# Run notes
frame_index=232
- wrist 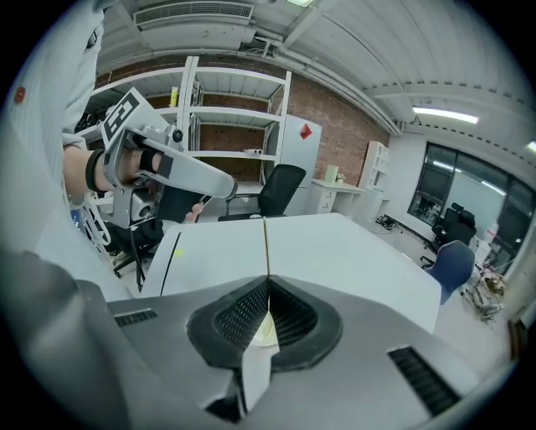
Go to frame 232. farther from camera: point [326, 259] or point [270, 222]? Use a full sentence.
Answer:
Between point [326, 259] and point [270, 222], the more distant from the lens is point [270, 222].
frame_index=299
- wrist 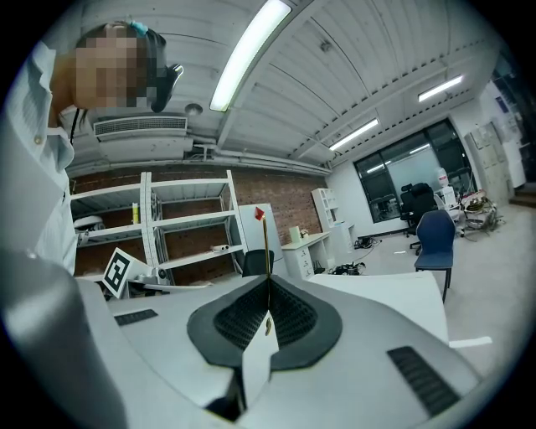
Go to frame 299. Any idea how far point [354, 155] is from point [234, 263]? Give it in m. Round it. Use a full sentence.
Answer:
The Euclidean distance from point [354, 155] to point [234, 263] measures 4.6 metres.
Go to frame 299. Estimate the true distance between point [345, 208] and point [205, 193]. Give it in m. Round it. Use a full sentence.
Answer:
The actual distance between point [345, 208] and point [205, 193] is close to 4.3 metres.
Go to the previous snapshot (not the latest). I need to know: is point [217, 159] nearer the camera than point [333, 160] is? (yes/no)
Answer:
yes
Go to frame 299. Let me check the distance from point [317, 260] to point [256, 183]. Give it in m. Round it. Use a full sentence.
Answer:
The Euclidean distance from point [317, 260] to point [256, 183] measures 2.1 metres.
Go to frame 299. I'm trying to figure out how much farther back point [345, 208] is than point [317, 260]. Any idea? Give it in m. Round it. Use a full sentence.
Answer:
The difference in camera distance, point [345, 208] minus point [317, 260], is 1.5 metres.
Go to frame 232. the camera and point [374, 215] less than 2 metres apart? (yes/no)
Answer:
no
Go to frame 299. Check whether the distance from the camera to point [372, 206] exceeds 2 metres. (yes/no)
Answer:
yes
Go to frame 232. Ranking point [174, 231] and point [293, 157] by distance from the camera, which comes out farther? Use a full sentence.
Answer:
As for point [174, 231] and point [293, 157], the farther away is point [293, 157].
